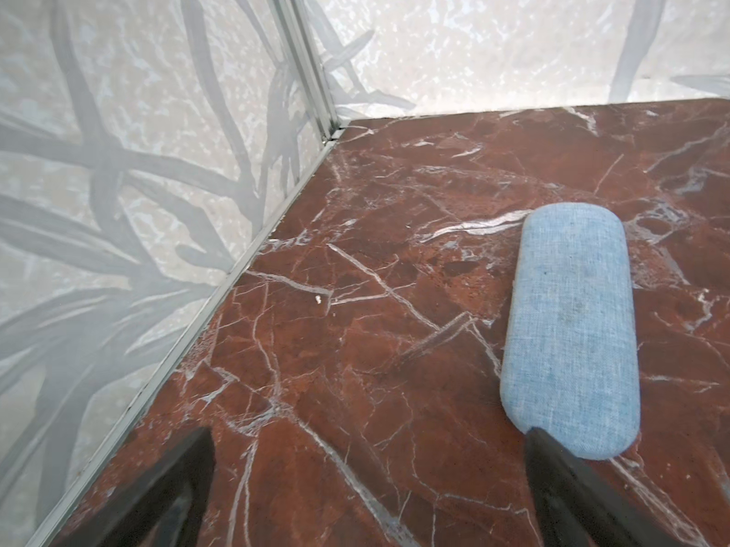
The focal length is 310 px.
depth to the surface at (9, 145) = 8.9 inches
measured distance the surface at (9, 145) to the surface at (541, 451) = 14.2 inches
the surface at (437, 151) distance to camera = 14.0 inches
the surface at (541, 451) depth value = 3.3 inches
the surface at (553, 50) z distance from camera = 13.5 inches
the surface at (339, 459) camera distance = 7.4 inches
